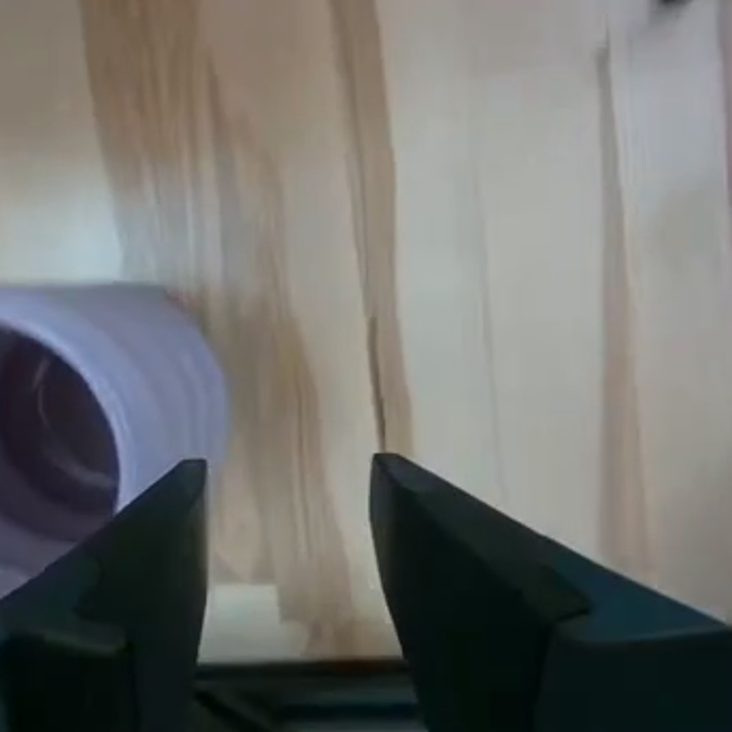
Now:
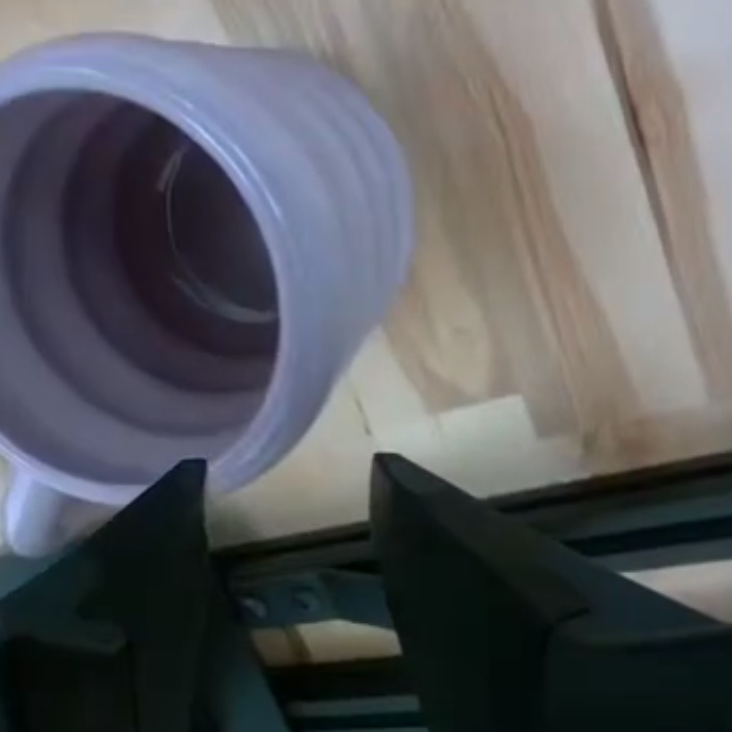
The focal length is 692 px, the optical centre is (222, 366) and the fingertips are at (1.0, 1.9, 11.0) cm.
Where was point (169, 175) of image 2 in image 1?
[40, 376]
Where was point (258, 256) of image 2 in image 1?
[108, 443]
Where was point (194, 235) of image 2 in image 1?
[60, 418]
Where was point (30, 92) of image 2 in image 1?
out of view
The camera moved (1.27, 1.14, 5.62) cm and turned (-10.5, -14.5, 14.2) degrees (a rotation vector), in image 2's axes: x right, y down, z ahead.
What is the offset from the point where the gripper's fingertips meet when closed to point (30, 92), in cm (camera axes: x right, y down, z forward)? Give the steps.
In image 1: out of view, so can't triangulate
Depth by eye ≈ 11.5 cm
Right of the camera = (x - centre x) × depth / focal length = (30 - 222) × 11.5 / 692 = -3.2 cm
Down from the camera = (y - centre y) × depth / focal length = (92 - 366) × 11.5 / 692 = -4.6 cm
From the fingertips = (right, down, depth) - fingertips = (-3.2, -4.6, 11.5) - (1.0, 1.9, 11.0) = (-4.2, -6.5, 0.5) cm
If I closed now, would that point be between the fingertips? no
